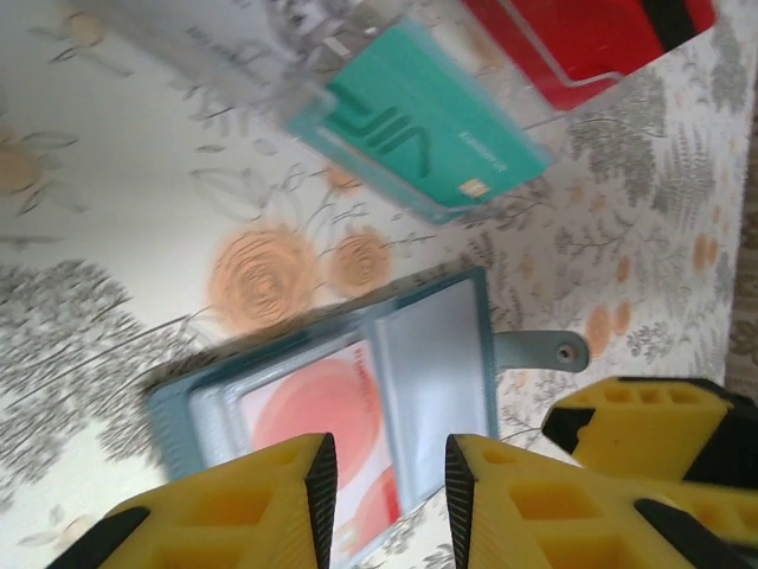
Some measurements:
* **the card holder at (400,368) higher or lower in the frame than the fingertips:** higher
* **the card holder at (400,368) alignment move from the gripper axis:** 0.5 cm right, then 4.4 cm down
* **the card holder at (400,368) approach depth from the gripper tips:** 9.0 cm
